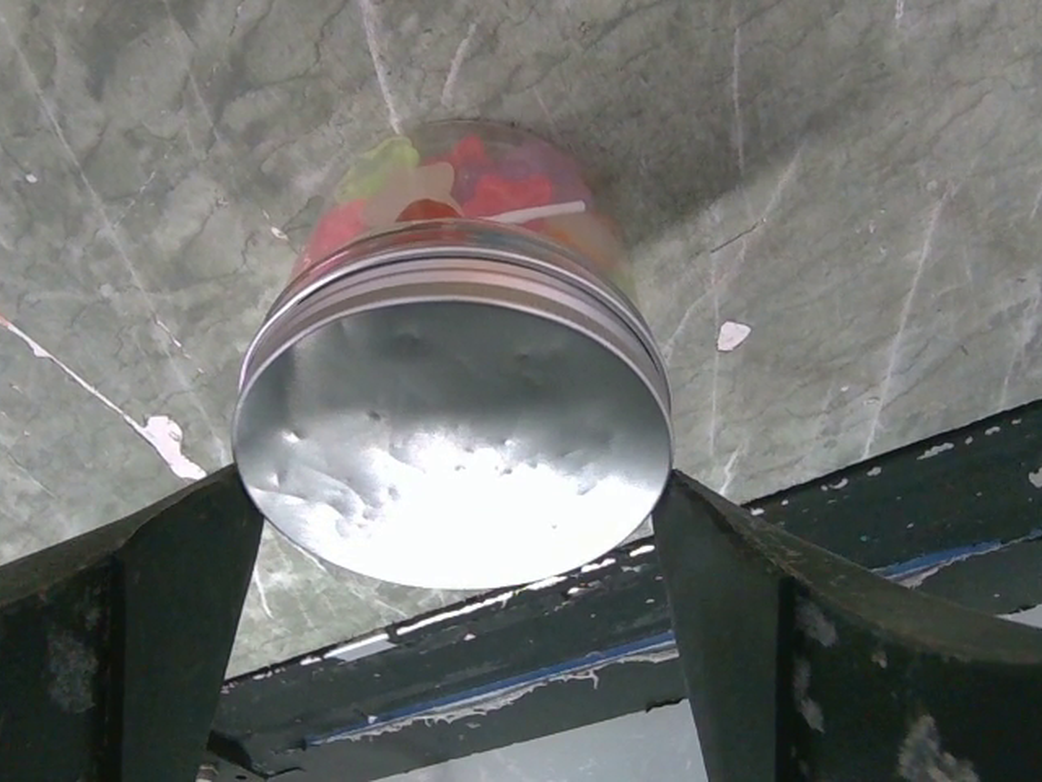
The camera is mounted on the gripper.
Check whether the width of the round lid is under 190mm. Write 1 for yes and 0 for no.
1

